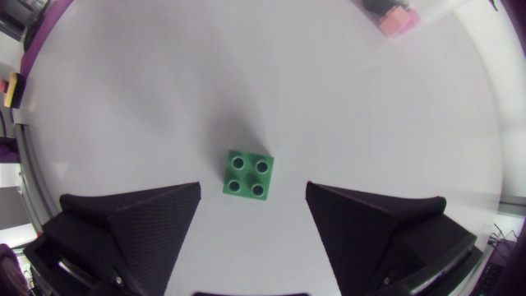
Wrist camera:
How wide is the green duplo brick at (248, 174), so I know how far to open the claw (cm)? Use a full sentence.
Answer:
The real width of the green duplo brick at (248, 174) is roughly 3.1 centimeters.
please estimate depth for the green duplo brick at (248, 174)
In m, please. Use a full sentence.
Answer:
Along the camera's viewing axis, the green duplo brick at (248, 174) is 0.124 meters out.
